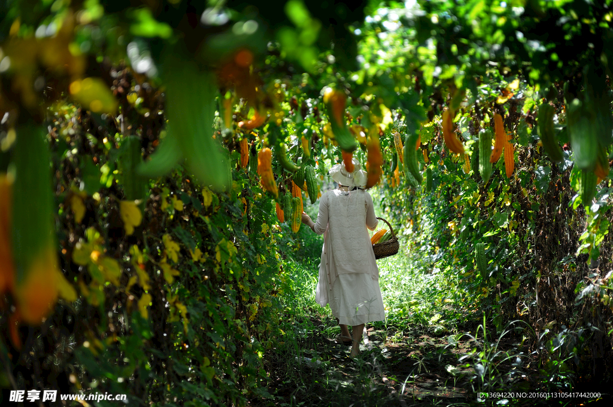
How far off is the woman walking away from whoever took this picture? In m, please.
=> 4.84
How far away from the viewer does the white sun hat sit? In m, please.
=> 4.87
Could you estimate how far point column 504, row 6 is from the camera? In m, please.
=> 2.40
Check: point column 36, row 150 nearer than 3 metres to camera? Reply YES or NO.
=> YES
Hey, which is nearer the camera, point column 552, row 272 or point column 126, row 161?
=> point column 126, row 161
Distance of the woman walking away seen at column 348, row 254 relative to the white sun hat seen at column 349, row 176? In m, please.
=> 0.66
